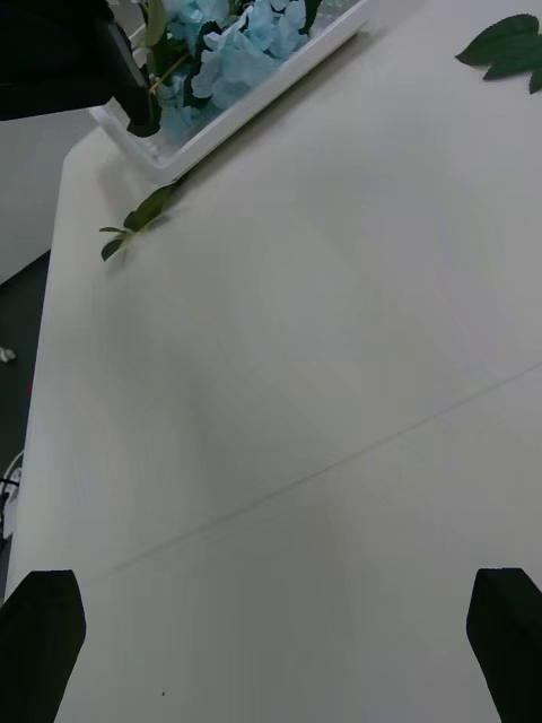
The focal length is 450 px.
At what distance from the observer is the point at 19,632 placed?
3.11 inches

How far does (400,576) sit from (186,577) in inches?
5.36

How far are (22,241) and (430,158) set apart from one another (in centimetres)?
258.2

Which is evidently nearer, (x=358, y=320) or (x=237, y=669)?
(x=237, y=669)

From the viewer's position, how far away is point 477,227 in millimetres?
319

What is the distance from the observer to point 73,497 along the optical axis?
37.2 cm

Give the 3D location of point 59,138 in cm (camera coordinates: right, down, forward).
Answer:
(-98.2, -107.2, 209.5)

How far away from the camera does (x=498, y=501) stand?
22.4cm

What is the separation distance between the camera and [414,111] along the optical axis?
42.6cm

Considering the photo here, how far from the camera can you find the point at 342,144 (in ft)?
1.49

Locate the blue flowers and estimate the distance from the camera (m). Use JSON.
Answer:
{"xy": [242, 40], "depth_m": 0.488}

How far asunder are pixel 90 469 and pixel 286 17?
1.713 feet

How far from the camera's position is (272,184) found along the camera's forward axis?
47.7 cm

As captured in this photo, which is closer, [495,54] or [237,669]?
[237,669]

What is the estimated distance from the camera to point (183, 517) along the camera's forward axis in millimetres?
309

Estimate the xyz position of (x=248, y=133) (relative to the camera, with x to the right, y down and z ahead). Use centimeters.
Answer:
(-2.1, -29.3, 56.5)

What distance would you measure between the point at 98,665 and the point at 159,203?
48.6 centimetres

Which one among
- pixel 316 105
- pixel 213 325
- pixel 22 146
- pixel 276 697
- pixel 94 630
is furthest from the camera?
pixel 22 146
